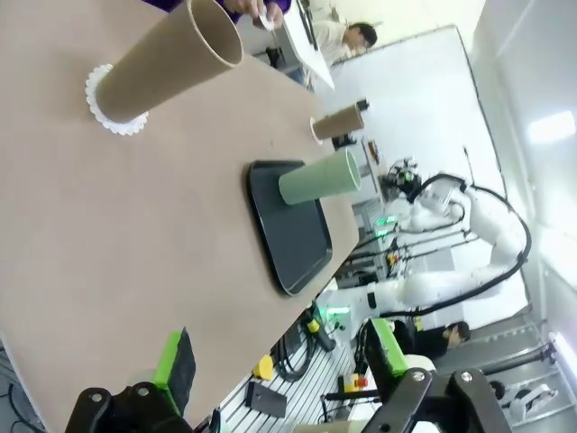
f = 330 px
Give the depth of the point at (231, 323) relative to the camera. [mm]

approximately 433 millimeters

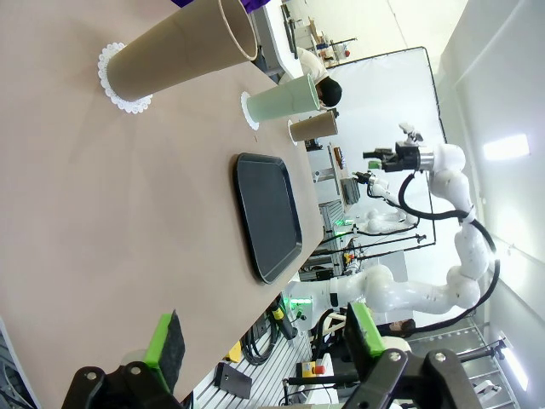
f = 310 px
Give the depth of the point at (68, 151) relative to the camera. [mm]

approximately 239 millimeters

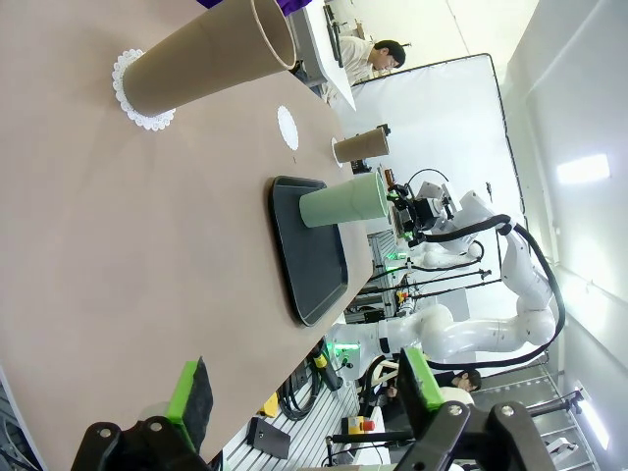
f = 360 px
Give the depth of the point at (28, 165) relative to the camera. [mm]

approximately 194 millimeters

